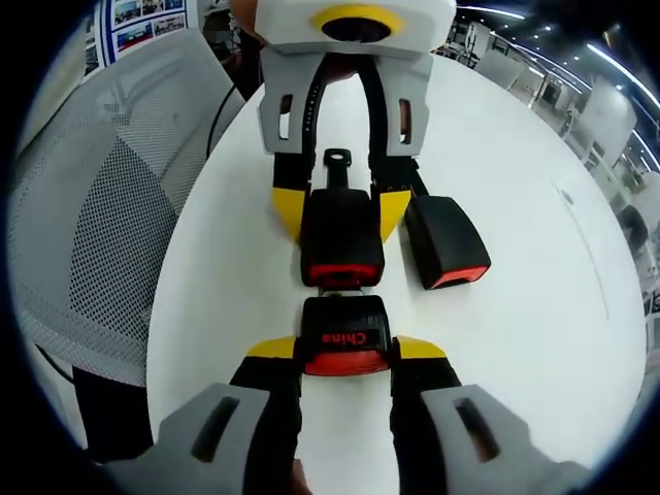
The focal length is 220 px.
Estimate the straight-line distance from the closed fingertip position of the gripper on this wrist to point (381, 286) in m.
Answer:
0.05

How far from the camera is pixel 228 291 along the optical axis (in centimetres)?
14.3

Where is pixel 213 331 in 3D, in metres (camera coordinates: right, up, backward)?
(-0.084, -0.058, -0.127)

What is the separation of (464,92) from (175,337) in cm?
76.5

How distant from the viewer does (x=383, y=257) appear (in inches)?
5.21

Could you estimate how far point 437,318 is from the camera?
0.14 m

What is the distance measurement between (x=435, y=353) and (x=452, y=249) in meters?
0.08

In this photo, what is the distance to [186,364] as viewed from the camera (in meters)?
0.11

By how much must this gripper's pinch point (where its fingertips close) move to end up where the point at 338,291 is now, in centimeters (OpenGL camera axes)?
(-0.2, 3.3, -1.3)

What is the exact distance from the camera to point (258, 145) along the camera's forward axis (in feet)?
0.79

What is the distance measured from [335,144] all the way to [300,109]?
156mm

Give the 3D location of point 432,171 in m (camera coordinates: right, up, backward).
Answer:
(0.113, 0.088, -0.229)

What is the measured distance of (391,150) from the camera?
114 mm

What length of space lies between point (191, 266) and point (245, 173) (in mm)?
114

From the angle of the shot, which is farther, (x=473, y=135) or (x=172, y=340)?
(x=473, y=135)

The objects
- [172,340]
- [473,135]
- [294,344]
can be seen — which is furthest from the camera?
[473,135]

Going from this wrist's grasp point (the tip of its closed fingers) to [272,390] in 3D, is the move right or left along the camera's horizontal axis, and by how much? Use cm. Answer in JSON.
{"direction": "left", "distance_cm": 2.6}

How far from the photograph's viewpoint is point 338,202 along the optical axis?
0.493ft

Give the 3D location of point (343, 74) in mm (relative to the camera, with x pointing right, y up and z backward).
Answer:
(5, 107, -106)

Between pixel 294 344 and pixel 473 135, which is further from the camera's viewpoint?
pixel 473 135

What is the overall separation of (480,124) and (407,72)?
386 mm

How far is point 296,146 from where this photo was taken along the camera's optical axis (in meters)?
0.11

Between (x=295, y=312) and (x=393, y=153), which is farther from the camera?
(x=295, y=312)

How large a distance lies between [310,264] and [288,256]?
0.04 metres

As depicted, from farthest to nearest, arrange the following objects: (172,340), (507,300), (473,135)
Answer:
(473,135), (507,300), (172,340)

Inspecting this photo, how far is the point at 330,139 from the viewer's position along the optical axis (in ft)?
0.82

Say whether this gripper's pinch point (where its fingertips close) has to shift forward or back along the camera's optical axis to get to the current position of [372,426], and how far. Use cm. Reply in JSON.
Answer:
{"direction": "back", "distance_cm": 2.5}
